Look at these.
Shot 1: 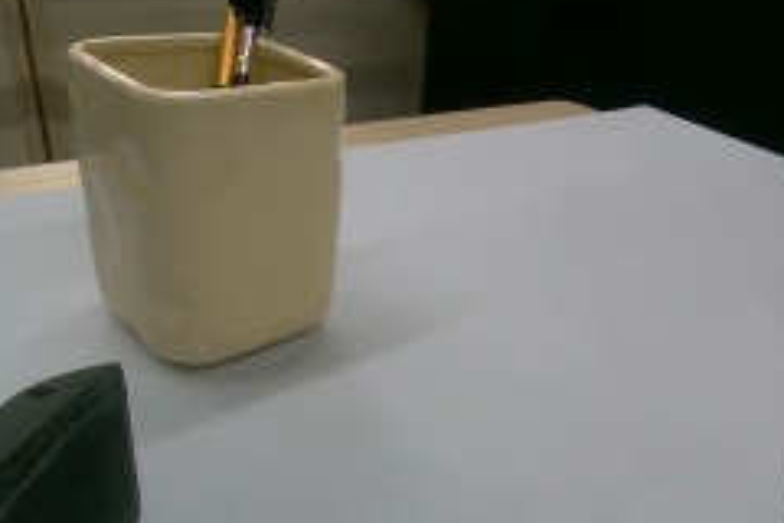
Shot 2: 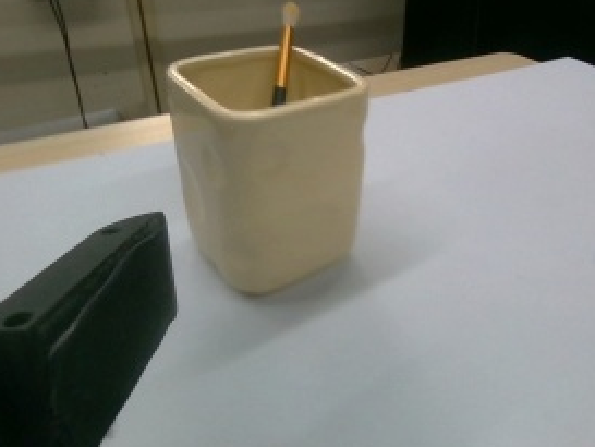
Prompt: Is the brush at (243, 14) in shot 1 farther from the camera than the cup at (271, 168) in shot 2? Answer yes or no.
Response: Yes.

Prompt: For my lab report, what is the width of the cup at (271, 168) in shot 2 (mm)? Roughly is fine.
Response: Approx. 98 millimeters.

